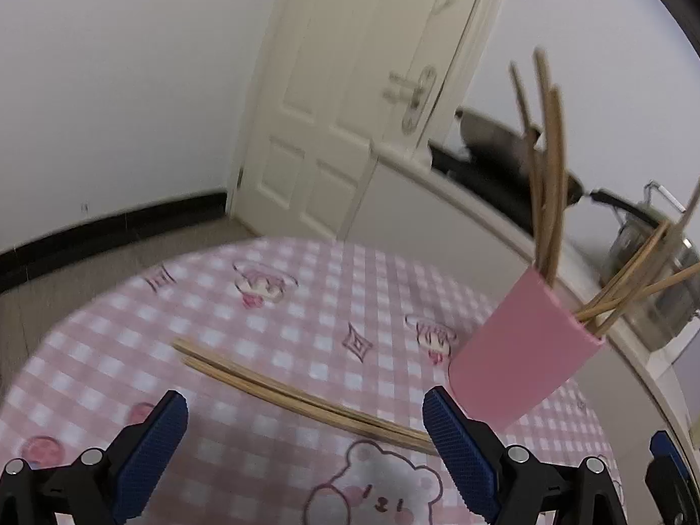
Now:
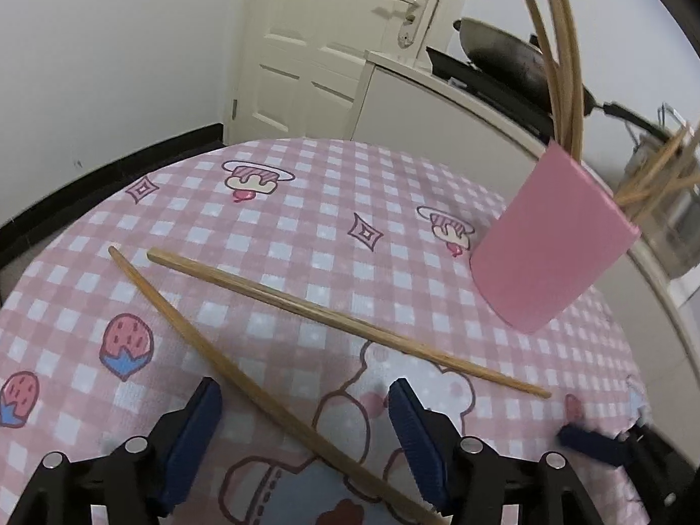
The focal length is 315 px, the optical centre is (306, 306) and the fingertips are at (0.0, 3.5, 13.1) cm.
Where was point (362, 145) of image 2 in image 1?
[361, 249]
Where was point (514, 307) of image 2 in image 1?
[486, 410]
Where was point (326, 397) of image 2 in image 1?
[316, 488]
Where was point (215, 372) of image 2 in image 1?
[224, 463]
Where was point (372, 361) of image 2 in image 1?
[355, 460]
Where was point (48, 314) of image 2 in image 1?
[71, 389]
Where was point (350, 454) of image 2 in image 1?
out of view
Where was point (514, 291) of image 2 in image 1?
[486, 396]
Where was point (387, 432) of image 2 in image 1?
[365, 518]
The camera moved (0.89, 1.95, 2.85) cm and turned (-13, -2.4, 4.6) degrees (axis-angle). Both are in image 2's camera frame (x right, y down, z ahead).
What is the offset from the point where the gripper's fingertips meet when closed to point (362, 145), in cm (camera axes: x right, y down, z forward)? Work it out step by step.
In image 1: (361, 249)
Lens distortion: too large to triangulate
Depth by eye ~ 27.3 cm
Right of the camera ~ 5.5 cm
Down from the camera ~ -15.6 cm
Offset = (right, down, depth) - fingertips = (5.5, -15.6, 27.3) - (0.0, 3.5, 13.1) = (5.5, -19.1, 14.2) cm
Between the fingers? no
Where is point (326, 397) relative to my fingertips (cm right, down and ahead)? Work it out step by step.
In image 1: (316, 488)
Lens distortion: too large to triangulate
Depth by eye ~ 12.9 cm
Right of the camera = (x - centre x) * depth / focal length = (326 - 306) * 12.9 / 315 = 0.8 cm
Down from the camera = (y - centre y) * depth / focal length = (397 - 306) * 12.9 / 315 = 3.7 cm
Offset = (right, down, depth) - fingertips = (0.8, 3.7, 12.9) - (0.0, 3.5, 13.1) = (0.8, 0.2, -0.2) cm
Between the fingers? yes
